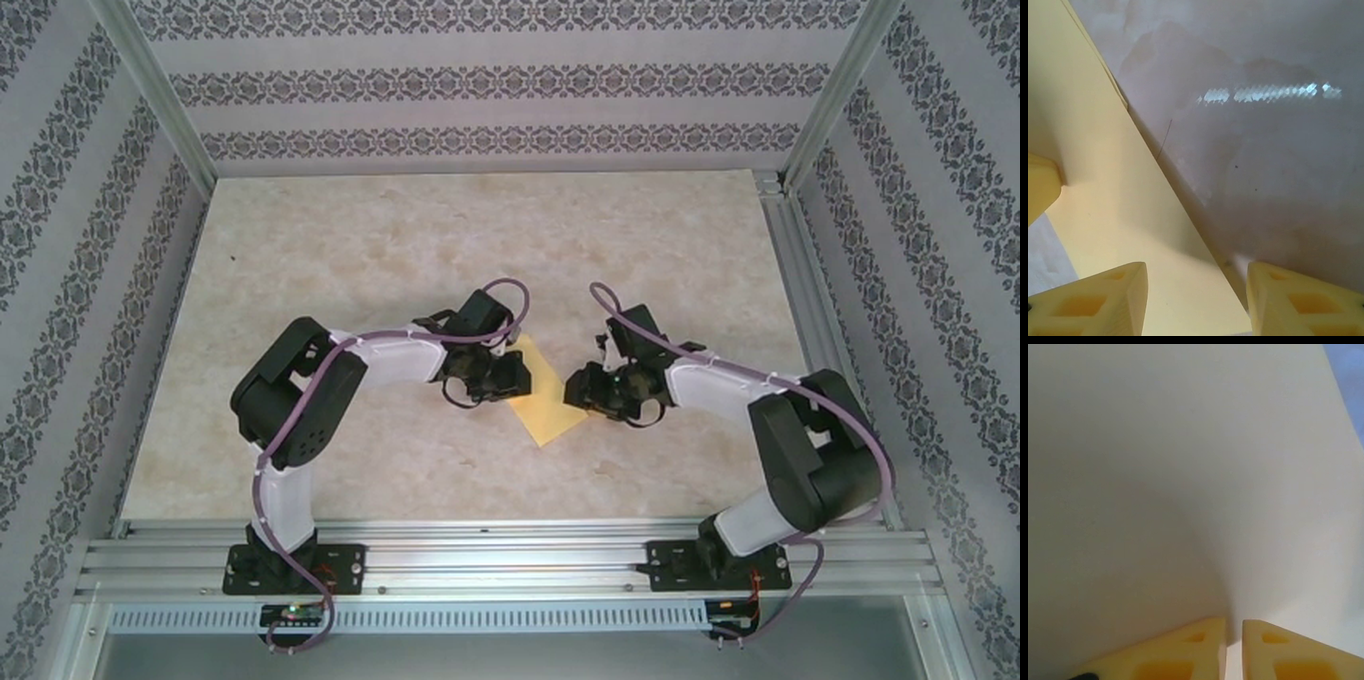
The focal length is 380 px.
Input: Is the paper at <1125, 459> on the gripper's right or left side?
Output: left
